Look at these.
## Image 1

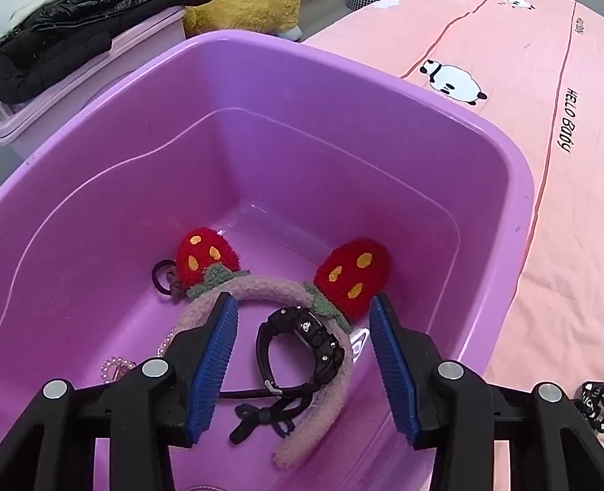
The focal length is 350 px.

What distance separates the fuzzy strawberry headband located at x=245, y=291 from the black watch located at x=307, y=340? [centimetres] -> approx. 7.2 cm
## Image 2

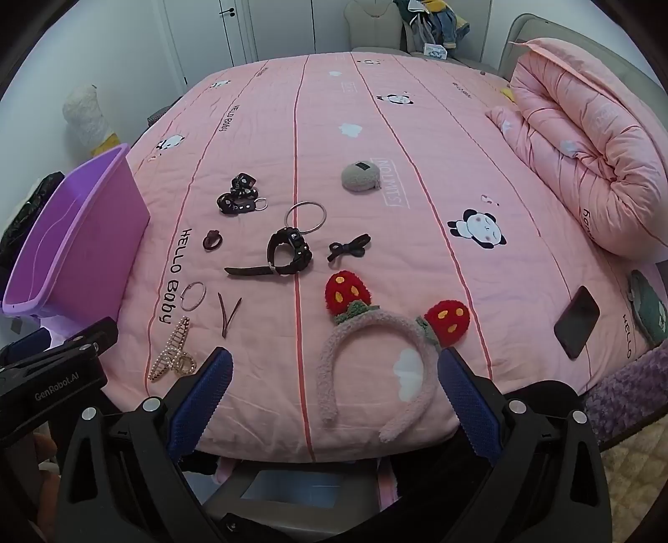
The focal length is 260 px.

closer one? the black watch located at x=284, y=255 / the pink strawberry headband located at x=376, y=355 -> the pink strawberry headband
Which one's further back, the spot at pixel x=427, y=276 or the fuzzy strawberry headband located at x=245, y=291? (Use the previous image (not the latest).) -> the fuzzy strawberry headband located at x=245, y=291
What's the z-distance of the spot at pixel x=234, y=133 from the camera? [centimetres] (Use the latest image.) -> approx. 59.7 cm
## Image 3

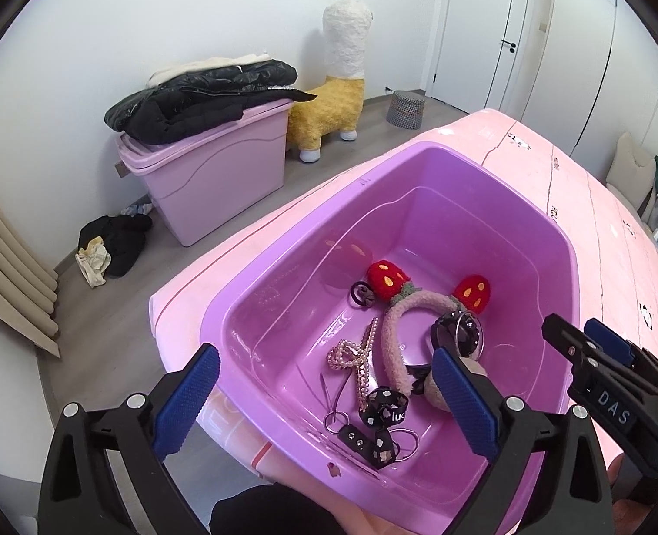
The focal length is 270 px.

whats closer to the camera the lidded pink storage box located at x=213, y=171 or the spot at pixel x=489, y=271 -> the spot at pixel x=489, y=271
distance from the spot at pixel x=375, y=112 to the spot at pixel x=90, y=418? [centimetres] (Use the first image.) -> approx. 20.6 cm
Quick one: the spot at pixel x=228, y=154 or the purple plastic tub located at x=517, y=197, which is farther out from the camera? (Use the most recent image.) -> the spot at pixel x=228, y=154
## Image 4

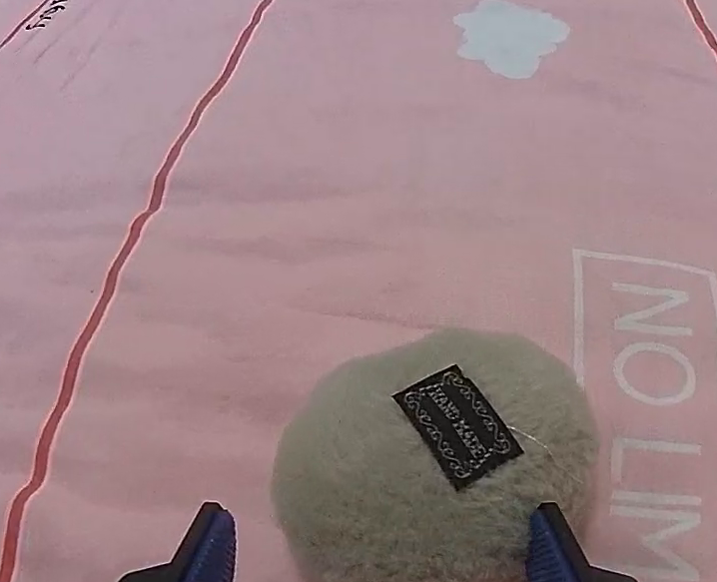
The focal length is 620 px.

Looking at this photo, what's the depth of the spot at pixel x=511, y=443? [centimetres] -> approx. 11.4 cm
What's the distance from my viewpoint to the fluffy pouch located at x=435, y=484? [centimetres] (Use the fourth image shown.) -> approx. 11.1 cm
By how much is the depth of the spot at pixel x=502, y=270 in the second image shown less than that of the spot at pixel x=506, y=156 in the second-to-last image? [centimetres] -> 34.9 cm
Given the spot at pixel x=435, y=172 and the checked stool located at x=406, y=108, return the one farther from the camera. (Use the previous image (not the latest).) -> the checked stool located at x=406, y=108
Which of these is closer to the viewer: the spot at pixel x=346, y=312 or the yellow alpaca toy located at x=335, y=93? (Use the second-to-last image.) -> the spot at pixel x=346, y=312
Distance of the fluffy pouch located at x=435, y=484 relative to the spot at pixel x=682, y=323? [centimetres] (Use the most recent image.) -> approx. 10.3 cm
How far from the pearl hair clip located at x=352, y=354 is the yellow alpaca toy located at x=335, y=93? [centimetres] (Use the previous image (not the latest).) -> approx. 148.0 cm
